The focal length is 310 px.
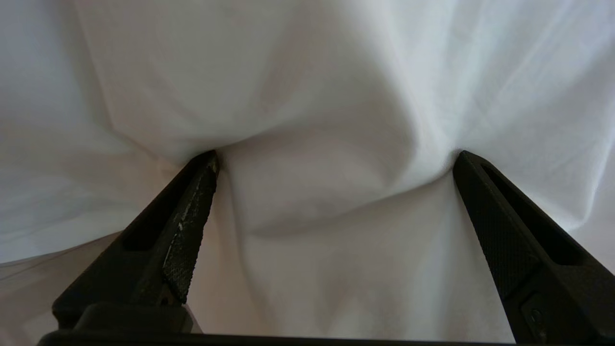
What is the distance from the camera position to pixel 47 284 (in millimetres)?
586

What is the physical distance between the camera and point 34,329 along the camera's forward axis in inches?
22.98
